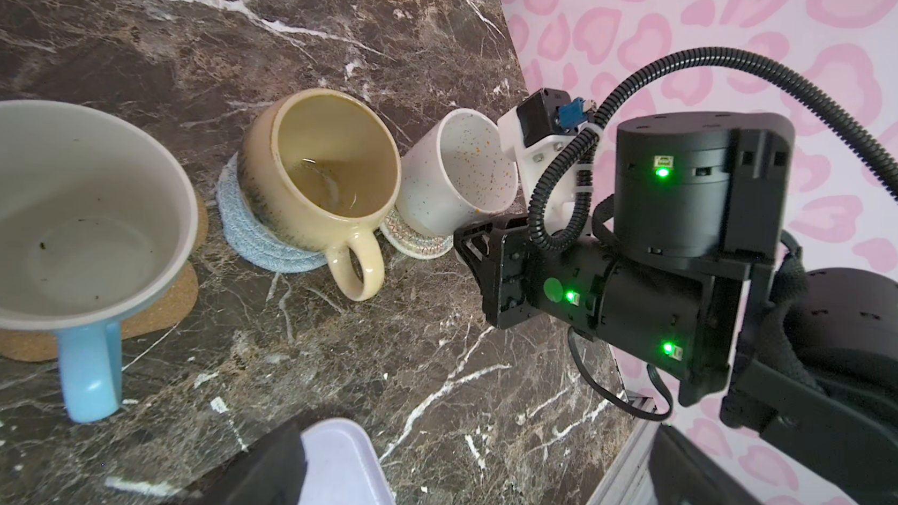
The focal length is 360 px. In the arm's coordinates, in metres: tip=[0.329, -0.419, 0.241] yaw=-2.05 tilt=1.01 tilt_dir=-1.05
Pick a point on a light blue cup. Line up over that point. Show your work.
Light blue cup: pixel (74, 218)
Going straight down, the gripper lands at: (260, 401)
Offset right in the picture: about -0.115 m
Offset up in the picture: about 0.098 m
Picture right, in the arm's axes = (cos(yaw), sin(yaw)) = (cos(-2.05), sin(-2.05)) = (-0.461, -0.887)
Picture up, in the arm's axes = (-sin(yaw), cos(yaw)) = (0.887, -0.461)
Move = offset right * picture right + offset up * picture up = -0.115 * (-0.461, -0.887) + 0.098 * (0.887, -0.461) = (0.140, 0.057) m
New position = tip + move = (0.329, -0.419) + (0.140, 0.057) = (0.469, -0.362) m
Distance to move = sqrt(0.140^2 + 0.057^2) = 0.151 m
Lined up before the move (within 0.02 m)? 0.151 >= 0.02, so no
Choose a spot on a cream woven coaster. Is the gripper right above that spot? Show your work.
Cream woven coaster: pixel (413, 246)
Going straight down, the gripper lands at: (260, 401)
Offset right in the picture: about 0.112 m
Offset up in the picture: about 0.128 m
Picture right, in the arm's axes = (cos(yaw), sin(yaw)) = (cos(-2.05), sin(-2.05)) = (-0.461, -0.887)
Picture up, in the arm's axes = (-sin(yaw), cos(yaw)) = (0.887, -0.461)
Move = offset right * picture right + offset up * picture up = 0.112 * (-0.461, -0.887) + 0.128 * (0.887, -0.461) = (0.062, -0.158) m
New position = tip + move = (0.329, -0.419) + (0.062, -0.158) = (0.391, -0.577) m
Distance to move = sqrt(0.062^2 + (-0.158)^2) = 0.170 m
Lined up (within 0.02 m)? 0.170 >= 0.02, so no
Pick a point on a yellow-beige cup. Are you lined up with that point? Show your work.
Yellow-beige cup: pixel (317, 179)
Going straight down, the gripper lands at: (260, 401)
Offset right in the picture: about 0.014 m
Offset up in the picture: about 0.165 m
Picture right, in the arm's axes = (cos(yaw), sin(yaw)) = (cos(-2.05), sin(-2.05)) = (-0.461, -0.887)
Picture up, in the arm's axes = (-sin(yaw), cos(yaw)) = (0.887, -0.461)
Move = offset right * picture right + offset up * picture up = 0.014 * (-0.461, -0.887) + 0.165 * (0.887, -0.461) = (0.140, -0.088) m
New position = tip + move = (0.329, -0.419) + (0.140, -0.088) = (0.469, -0.507) m
Distance to move = sqrt(0.140^2 + (-0.088)^2) = 0.165 m
Lined up (within 0.02 m)? 0.165 >= 0.02, so no
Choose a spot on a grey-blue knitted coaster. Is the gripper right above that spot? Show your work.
Grey-blue knitted coaster: pixel (263, 252)
Going straight down, the gripper lands at: (260, 401)
Offset right in the picture: about -0.016 m
Offset up in the picture: about 0.099 m
Picture right, in the arm's axes = (cos(yaw), sin(yaw)) = (cos(-2.05), sin(-2.05)) = (-0.461, -0.887)
Picture up, in the arm's axes = (-sin(yaw), cos(yaw)) = (0.887, -0.461)
Move = offset right * picture right + offset up * picture up = -0.016 * (-0.461, -0.887) + 0.099 * (0.887, -0.461) = (0.095, -0.031) m
New position = tip + move = (0.329, -0.419) + (0.095, -0.031) = (0.424, -0.450) m
Distance to move = sqrt(0.095^2 + (-0.031)^2) = 0.100 m
Lined up (within 0.02 m)? 0.100 >= 0.02, so no
